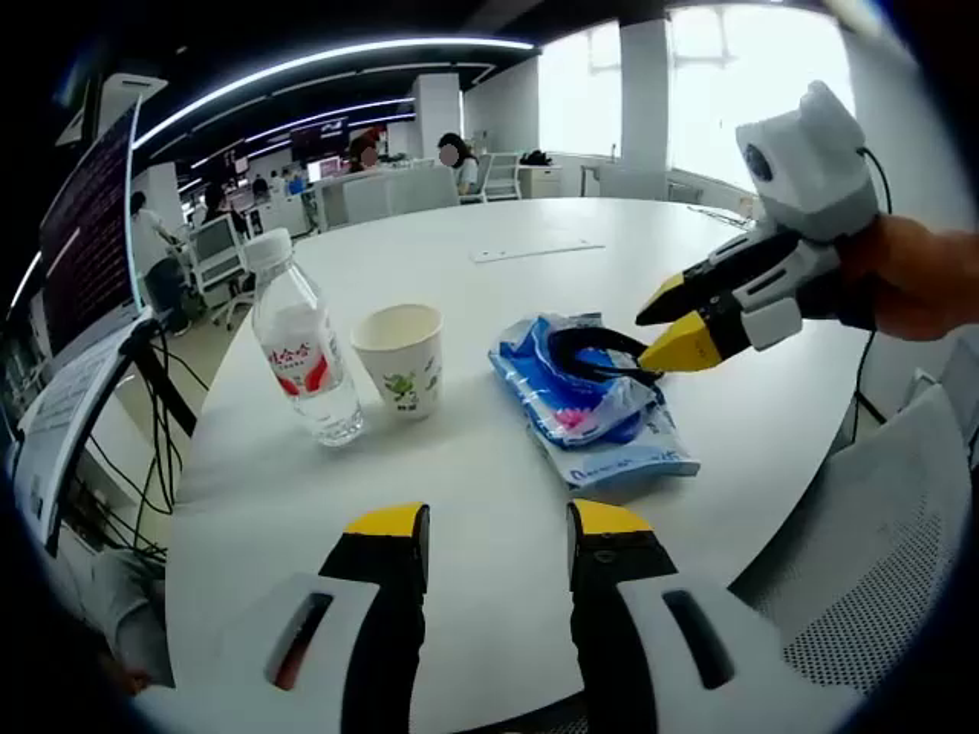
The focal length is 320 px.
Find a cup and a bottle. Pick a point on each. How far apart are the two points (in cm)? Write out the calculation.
Cup: at (383, 350), depth: about 21.6 cm
Bottle: at (291, 320), depth: about 17.8 cm
Offset across the image: about 5.7 cm
Depth offset = 21.6 - 17.8 = 3.8 cm
Distance = sqrt(offset across the image^2 + depth offset^2) = sqrt(5.7^2 + 3.8^2) = 6.9 cm
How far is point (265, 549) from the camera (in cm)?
16.3
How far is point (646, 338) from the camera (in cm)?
36.1
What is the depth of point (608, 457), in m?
0.220
